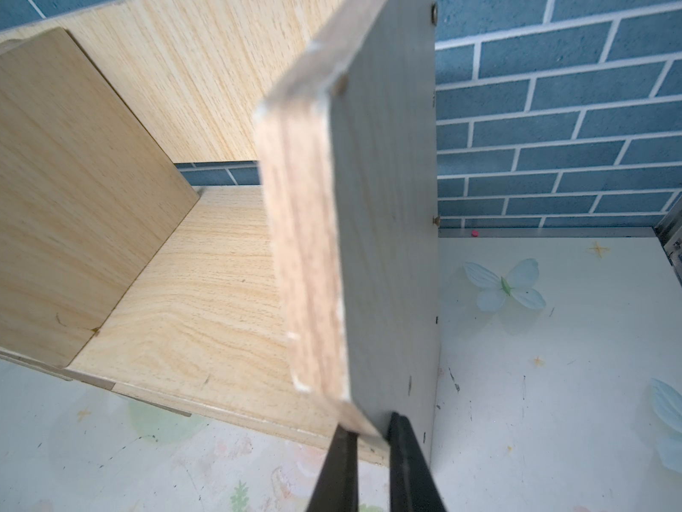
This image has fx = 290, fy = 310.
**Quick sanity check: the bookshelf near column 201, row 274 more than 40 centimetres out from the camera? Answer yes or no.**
No.

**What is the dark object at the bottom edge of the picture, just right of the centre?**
It appears to be the pair of dark fingers of the gripper.

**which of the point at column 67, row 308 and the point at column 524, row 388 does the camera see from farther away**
The point at column 524, row 388.

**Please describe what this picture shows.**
The picture shows a light wood-grain shelf unit with upright panels standing on a white surface decorated with butterflies, in front of a blue brick-patterned wall, with dark gripper fingers at the bottom edge.

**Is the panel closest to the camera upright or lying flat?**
It is upright.

